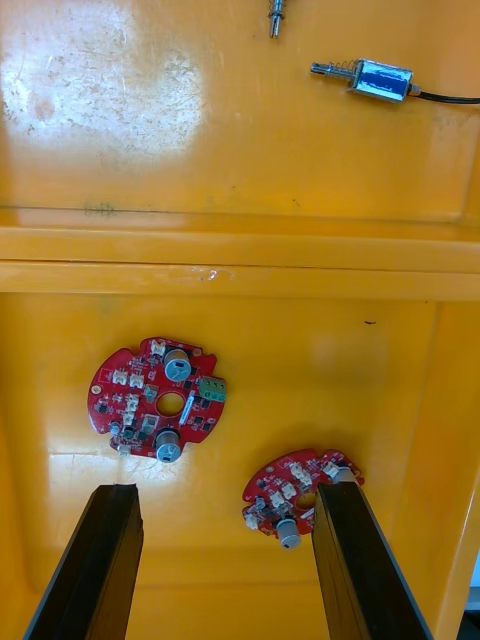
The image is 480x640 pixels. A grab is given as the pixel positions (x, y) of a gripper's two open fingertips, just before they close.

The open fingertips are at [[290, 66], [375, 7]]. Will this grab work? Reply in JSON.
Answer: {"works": false, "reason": "slips"}

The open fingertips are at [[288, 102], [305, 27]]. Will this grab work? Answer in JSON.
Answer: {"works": false, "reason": "misses"}

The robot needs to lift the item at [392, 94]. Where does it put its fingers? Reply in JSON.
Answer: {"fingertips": [[346, 116], [365, 43]]}

